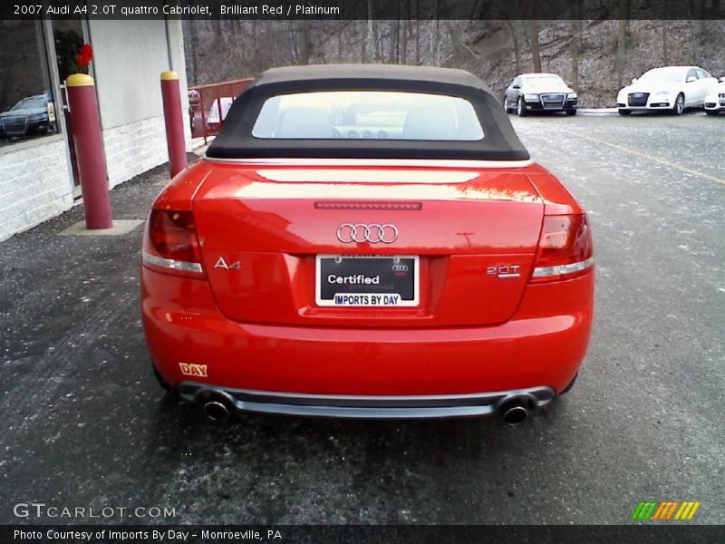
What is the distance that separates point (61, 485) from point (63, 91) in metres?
6.88

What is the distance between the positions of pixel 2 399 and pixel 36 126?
16.7ft

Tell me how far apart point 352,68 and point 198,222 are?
177cm

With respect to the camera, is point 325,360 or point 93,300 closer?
point 325,360

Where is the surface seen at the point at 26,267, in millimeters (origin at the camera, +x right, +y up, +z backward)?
(-2947, 44, -5859)

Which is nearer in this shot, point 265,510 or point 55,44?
point 265,510

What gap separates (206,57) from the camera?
54906 millimetres

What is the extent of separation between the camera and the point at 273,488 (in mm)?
2775

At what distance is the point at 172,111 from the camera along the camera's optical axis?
10.0 m

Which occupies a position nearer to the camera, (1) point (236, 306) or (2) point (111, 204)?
(1) point (236, 306)

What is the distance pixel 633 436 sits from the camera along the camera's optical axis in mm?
3160

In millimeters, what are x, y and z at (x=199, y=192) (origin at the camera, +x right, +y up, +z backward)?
(-648, 316, -2658)

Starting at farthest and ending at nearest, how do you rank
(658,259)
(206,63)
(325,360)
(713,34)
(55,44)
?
1. (206,63)
2. (713,34)
3. (55,44)
4. (658,259)
5. (325,360)

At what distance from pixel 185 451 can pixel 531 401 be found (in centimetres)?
155

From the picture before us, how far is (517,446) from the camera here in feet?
10.2

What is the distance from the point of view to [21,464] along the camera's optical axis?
292 cm

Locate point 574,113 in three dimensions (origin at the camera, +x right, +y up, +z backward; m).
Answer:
(7.88, 5.89, -24.86)

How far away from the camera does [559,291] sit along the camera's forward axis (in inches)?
103

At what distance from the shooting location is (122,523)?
8.37ft

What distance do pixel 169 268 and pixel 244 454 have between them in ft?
3.11

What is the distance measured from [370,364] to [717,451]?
1.75 m

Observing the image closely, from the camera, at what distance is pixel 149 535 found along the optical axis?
2490 mm

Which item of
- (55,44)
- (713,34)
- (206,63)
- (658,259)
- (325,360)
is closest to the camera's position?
(325,360)
